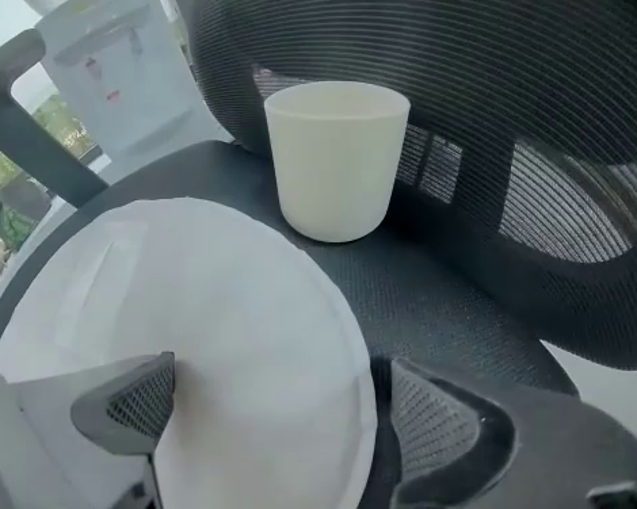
What is the direct line distance between the white oval cushion at <180, 344> and the cream cup at <336, 155>?
Answer: ~12.5 centimeters.
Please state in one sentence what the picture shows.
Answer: The picture shows an open gripper over a large white rounded object, with a cream cup resting on a black office chair behind it.
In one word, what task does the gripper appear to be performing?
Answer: Grasping
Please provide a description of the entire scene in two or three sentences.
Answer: A cream-coloured cup stands on the seat of a dark office chair with a mesh backrest. In front of it is a large, white, rounded object, with the two fingers of a gripper visible in the foreground. A pale, translucent object and some greenery can be seen in the background at the upper left.
